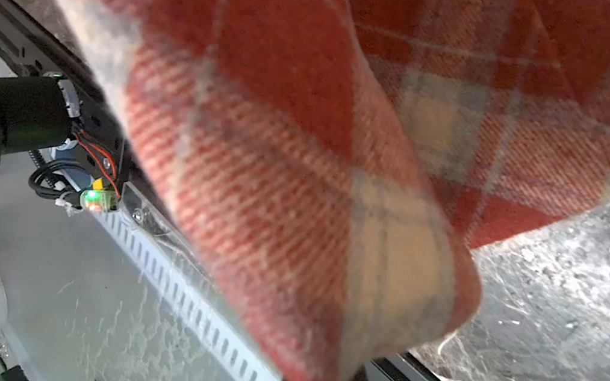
Q1. Depth reading at the point at (516,244)?
A1. Roughly 0.185 m.

Q2. how far apart the point at (454,360) and the point at (27,225)
A2. Roughly 0.541 m.

Q3. Straight-line distance, the point at (170,326) to the point at (5,342)?
A3. Roughly 0.497 m.

Q4. Is it the point at (5,342) or the point at (252,364) that's farther from the camera?
A4. The point at (5,342).

